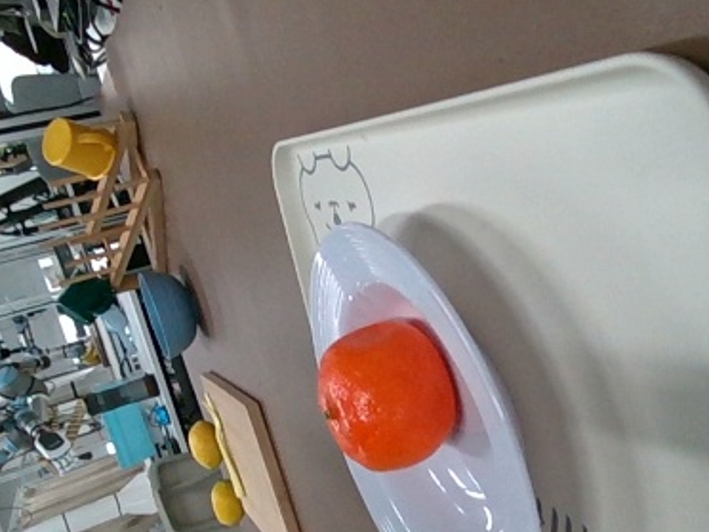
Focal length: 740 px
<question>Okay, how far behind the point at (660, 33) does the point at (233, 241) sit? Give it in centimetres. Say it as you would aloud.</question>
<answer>fifty-six centimetres</answer>
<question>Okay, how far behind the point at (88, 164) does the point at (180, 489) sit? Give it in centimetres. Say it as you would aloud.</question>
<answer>one hundred twenty-one centimetres</answer>
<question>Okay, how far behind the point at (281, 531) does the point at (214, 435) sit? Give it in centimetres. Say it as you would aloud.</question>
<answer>thirty-one centimetres</answer>
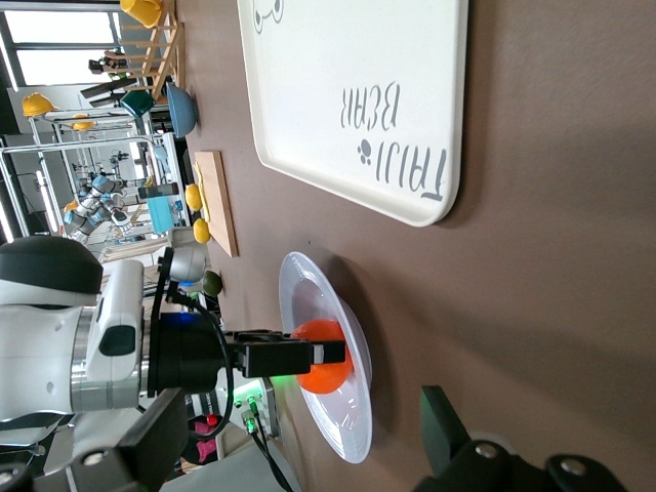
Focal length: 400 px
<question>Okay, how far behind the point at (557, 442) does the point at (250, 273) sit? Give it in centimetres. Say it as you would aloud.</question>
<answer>sixty-two centimetres</answer>
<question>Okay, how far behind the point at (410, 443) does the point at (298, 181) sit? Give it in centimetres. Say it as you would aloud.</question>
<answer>twelve centimetres</answer>
